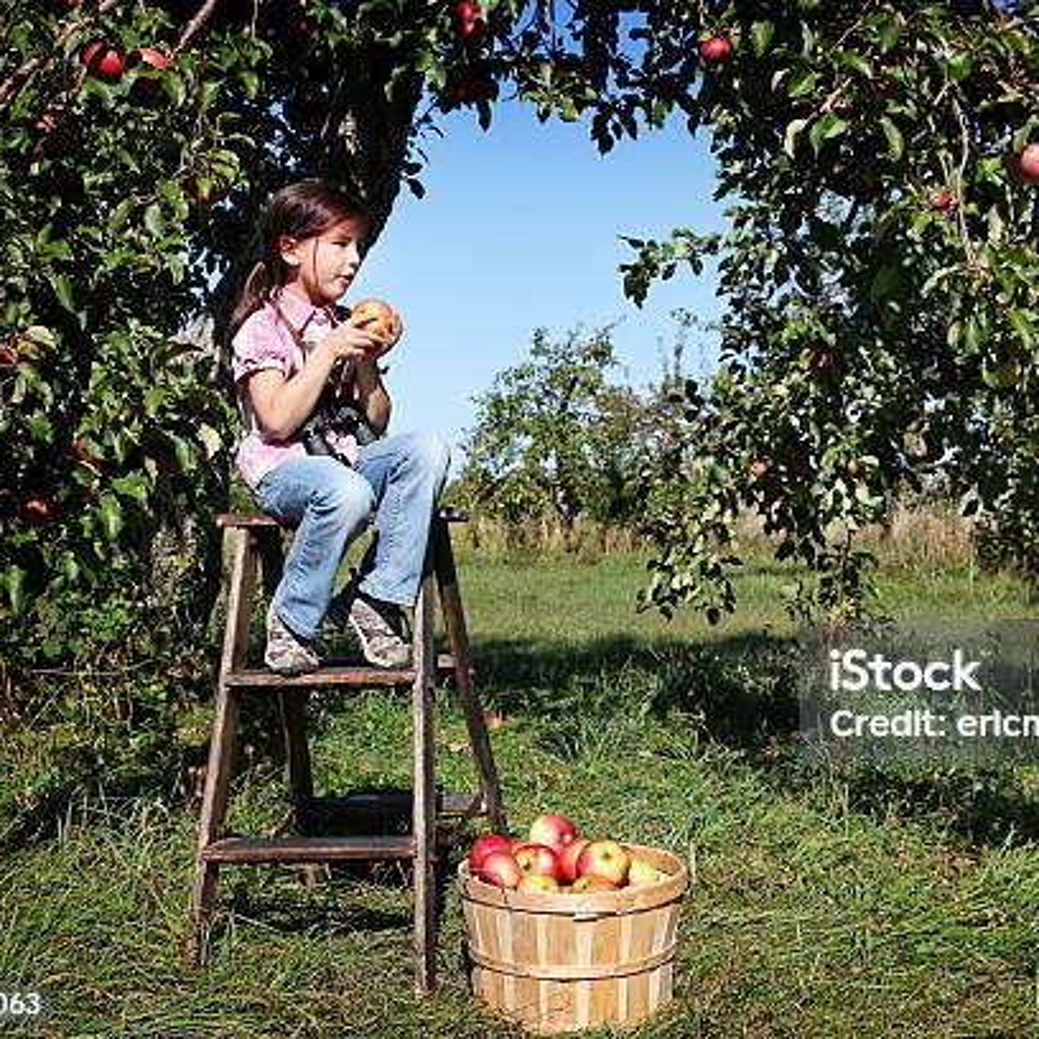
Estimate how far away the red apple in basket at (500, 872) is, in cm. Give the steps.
Edges: (476, 870), (523, 870)
Physical size ≈ 8.2 cm
Size in the image = 523 − 476 = 47 px
Focal length ≈ 1590 px
Distance = focal length × physical size ÷ size in the image = 1590 × 8.2 ÷ 47 = 277.4 cm
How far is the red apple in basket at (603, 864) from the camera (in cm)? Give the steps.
Edges: (577, 864), (630, 864)
Physical size ≈ 9.4 cm
Size in the image = 630 − 577 = 53 px
Distance = focal length × physical size ÷ size in the image = 1590 × 9.4 ÷ 53 = 282.0 cm
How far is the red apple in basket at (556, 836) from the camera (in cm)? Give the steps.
Edges: (532, 822), (577, 838)
Physical size ≈ 9.0 cm
Size in the image = √((577 − 532)² + (838 − 822)²) = 48 px
Distance = focal length × physical size ÷ size in the image = 1590 × 9.0 ÷ 48 = 298.1 cm
